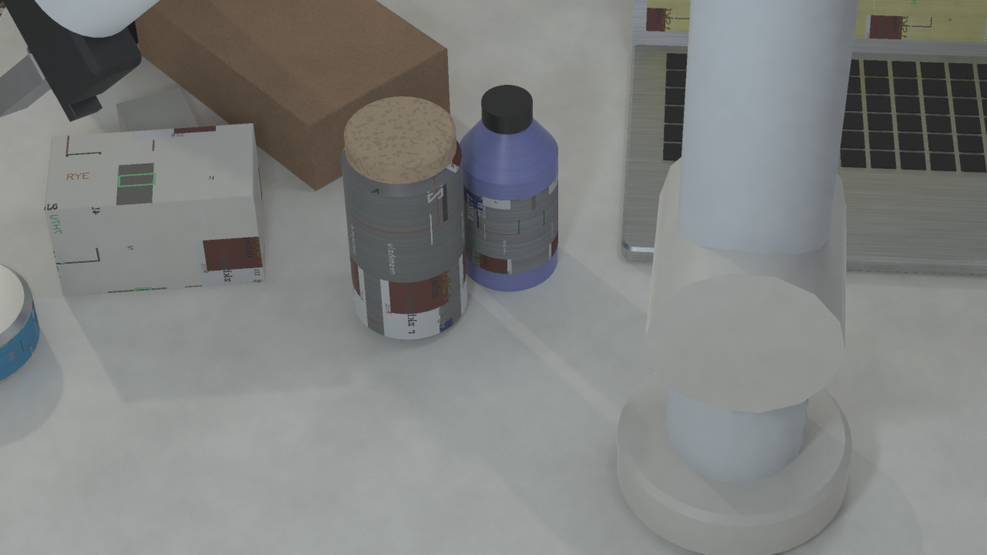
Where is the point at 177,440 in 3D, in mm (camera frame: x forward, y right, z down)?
(1223, -181, 94)

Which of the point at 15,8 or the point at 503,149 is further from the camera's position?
the point at 503,149

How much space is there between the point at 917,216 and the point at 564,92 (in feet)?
0.851

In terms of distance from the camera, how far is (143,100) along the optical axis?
55.27 inches

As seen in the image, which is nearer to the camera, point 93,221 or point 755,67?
point 755,67

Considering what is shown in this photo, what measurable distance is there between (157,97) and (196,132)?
0.109 metres

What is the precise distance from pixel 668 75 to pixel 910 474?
363 millimetres

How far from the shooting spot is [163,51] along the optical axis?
1.451 meters

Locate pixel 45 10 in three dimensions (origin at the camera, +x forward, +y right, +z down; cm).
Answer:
(96.2, -20.2, -12.1)

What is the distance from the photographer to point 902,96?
1415mm

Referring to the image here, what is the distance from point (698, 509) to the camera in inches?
44.64

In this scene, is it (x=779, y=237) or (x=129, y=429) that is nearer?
(x=779, y=237)

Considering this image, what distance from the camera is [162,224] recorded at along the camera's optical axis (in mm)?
1276

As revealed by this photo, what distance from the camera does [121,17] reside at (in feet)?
3.164

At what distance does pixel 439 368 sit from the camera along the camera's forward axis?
1.260 metres

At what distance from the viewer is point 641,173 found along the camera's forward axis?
136.5 centimetres

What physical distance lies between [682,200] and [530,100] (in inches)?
8.58

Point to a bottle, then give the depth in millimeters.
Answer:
(510,194), 1251 millimeters
